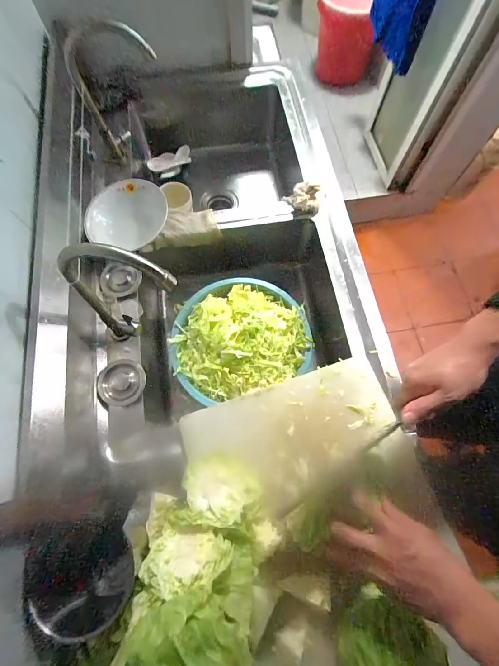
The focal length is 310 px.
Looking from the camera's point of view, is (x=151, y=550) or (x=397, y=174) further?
(x=397, y=174)

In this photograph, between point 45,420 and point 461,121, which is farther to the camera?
point 461,121

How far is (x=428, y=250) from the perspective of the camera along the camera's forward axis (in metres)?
1.858

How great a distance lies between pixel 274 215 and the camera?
0.666 metres

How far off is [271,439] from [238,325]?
251mm

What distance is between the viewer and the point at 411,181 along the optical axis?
51.26 inches

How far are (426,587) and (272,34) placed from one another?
6.412ft

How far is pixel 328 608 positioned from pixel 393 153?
1.592 metres

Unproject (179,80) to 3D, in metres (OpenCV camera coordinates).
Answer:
(-0.172, -0.619, 0.770)

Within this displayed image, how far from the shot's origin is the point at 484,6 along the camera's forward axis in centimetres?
73.5

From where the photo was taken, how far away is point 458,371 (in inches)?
14.58

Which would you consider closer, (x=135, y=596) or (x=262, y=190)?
(x=135, y=596)

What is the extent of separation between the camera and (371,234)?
1.531 metres

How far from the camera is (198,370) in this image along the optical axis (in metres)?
0.665

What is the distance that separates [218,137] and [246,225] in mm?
451

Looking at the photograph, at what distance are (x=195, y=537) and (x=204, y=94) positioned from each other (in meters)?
0.973

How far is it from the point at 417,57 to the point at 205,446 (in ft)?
5.196

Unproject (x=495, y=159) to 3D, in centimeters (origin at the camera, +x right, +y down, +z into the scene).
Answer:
(97.5, -68.5, 124.1)

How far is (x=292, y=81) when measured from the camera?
30.39 inches

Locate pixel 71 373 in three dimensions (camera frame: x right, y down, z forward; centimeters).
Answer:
(-31.2, 7.1, 54.8)

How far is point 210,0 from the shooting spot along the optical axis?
1.981ft

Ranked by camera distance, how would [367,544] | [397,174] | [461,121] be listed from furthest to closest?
[397,174] > [461,121] > [367,544]

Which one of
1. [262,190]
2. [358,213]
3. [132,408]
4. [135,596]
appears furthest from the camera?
[358,213]
